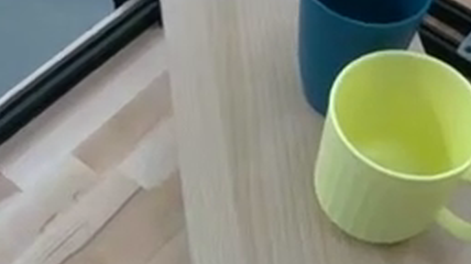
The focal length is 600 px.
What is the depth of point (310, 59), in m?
0.381
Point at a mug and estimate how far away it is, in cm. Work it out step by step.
Position in the image: (405, 145)
Edges: (418, 54), (418, 233)
Size in the image = 233 − 54 = 179 px
Physical size ≈ 10.3 cm
Distance = focal length × physical size / size in the image = 600 × 10.3 / 179 = 34.5 cm
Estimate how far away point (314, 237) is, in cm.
37.8
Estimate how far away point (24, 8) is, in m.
1.755
